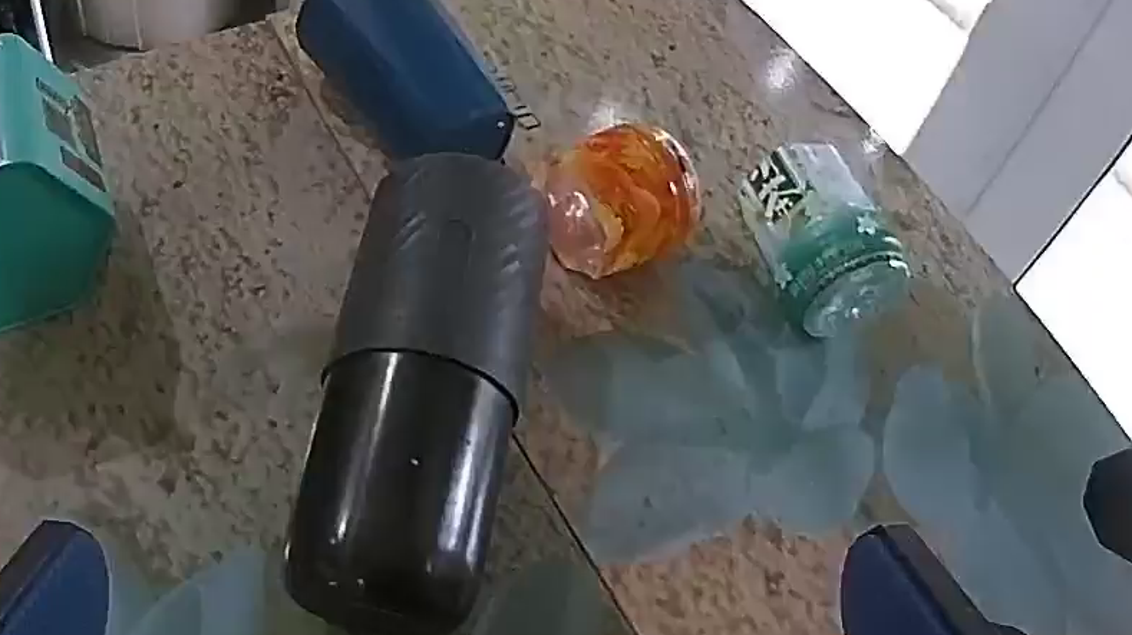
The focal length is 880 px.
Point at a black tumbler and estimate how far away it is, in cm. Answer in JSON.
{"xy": [431, 344], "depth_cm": 30.3}
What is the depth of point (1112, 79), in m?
0.588
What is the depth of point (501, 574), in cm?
33.3
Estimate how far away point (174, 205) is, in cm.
41.9
